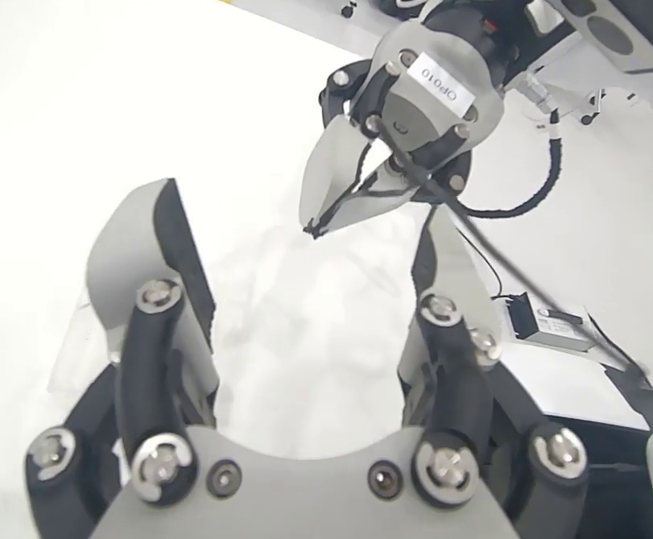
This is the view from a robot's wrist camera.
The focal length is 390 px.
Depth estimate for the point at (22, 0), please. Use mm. 389
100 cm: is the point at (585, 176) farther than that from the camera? Yes.
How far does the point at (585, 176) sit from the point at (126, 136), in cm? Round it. 235
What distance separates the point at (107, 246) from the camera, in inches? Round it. 4
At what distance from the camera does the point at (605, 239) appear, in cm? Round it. 182
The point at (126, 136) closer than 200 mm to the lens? No.
